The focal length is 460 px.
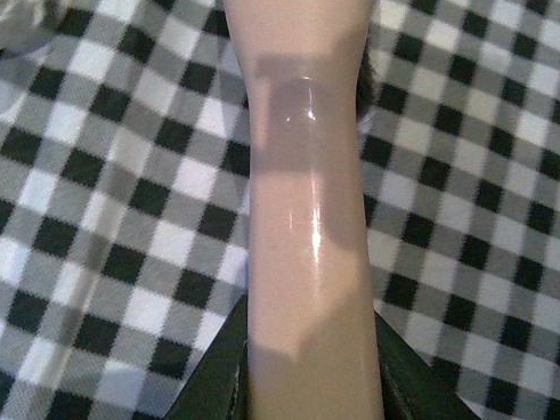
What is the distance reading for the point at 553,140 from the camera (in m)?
0.169

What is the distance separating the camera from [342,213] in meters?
0.086

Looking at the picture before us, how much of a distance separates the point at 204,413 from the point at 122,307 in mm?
64

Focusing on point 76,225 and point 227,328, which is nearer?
point 227,328

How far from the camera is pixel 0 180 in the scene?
11.9cm

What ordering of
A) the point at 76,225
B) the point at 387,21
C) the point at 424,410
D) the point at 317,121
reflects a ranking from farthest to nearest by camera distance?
the point at 387,21 → the point at 76,225 → the point at 317,121 → the point at 424,410

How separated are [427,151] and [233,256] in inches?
2.96

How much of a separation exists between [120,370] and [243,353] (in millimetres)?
56

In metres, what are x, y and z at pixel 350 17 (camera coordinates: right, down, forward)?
(0.016, -0.044, 0.104)

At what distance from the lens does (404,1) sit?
0.164m

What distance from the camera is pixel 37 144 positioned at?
0.123 metres

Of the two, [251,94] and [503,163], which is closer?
[251,94]

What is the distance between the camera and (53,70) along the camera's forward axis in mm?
126

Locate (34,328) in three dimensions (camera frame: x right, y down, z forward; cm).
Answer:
(-6.4, 3.1, 11.6)

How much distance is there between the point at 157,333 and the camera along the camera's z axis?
124mm

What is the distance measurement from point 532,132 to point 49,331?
0.561 ft

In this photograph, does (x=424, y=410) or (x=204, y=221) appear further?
(x=204, y=221)

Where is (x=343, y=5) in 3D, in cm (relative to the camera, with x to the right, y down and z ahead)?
(1.4, -4.6, 10.3)

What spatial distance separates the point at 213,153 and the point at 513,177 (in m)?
0.105

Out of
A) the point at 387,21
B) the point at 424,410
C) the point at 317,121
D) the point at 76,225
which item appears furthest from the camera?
the point at 387,21

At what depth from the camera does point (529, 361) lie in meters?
0.151

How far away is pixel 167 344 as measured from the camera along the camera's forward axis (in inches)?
4.89
